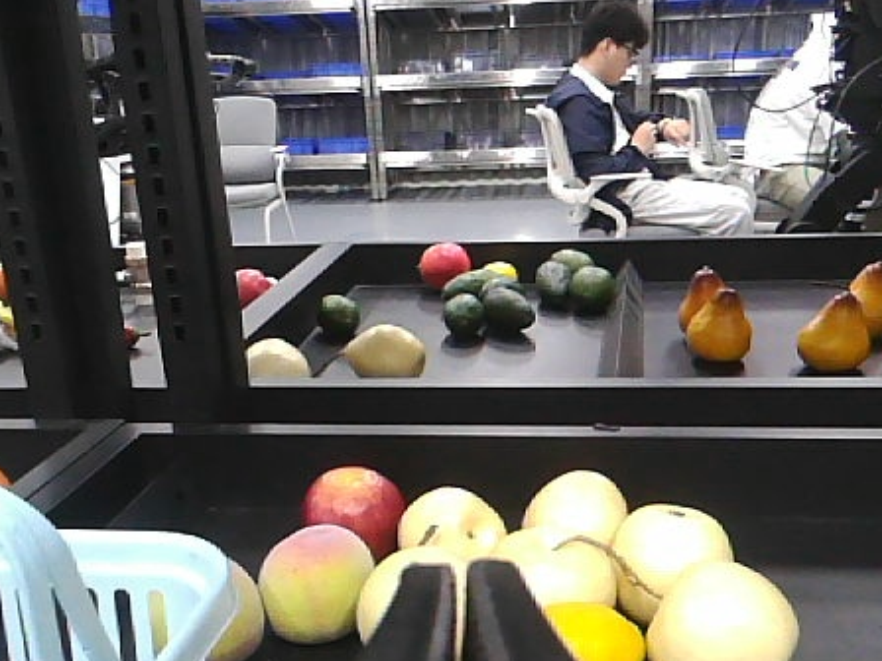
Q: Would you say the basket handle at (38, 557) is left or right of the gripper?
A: left
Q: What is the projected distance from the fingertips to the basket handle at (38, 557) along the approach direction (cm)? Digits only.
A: 15.4
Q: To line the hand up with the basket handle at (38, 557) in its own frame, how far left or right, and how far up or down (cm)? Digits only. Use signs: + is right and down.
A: (-12.2, 7.9)
